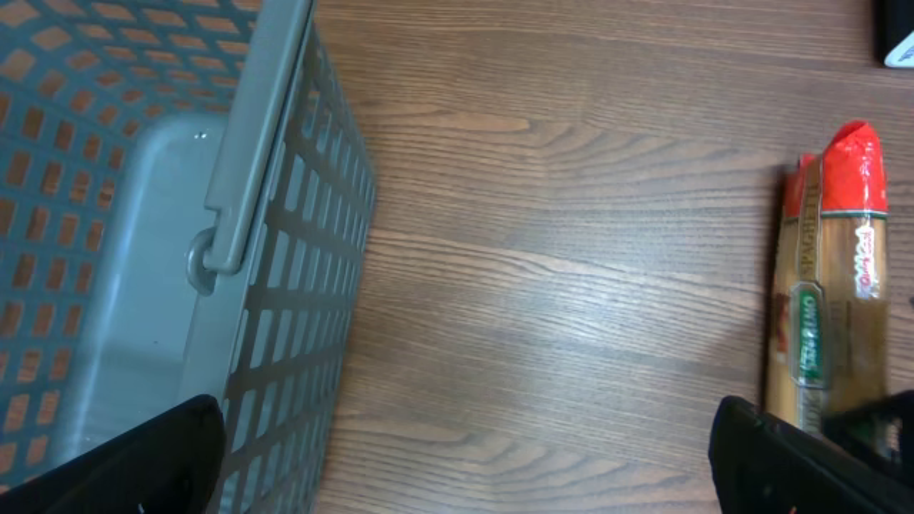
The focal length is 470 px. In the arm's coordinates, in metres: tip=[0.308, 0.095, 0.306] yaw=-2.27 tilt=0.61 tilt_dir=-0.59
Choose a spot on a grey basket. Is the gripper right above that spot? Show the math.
Grey basket: at (189, 177)
Spot straight below the gripper: (484, 351)
Gap right in the picture: about -0.284 m
Gap up in the picture: about 0.160 m
Picture right, in the arm's axes = (cos(yaw), sin(yaw)) = (cos(-2.27), sin(-2.27)) = (-0.644, -0.765)
Picture up, in the arm's axes = (-sin(yaw), cos(yaw)) = (0.765, -0.644)
Move = gap right * picture right + gap up * picture up = -0.284 * (-0.644, -0.765) + 0.160 * (0.765, -0.644) = (0.305, 0.114) m
New position = tip + move = (0.308, 0.095) + (0.305, 0.114) = (0.613, 0.209) m
Distance to move = sqrt(0.305^2 + 0.114^2) = 0.326 m
Lined up (within 0.02 m)? 0.326 >= 0.02, so no
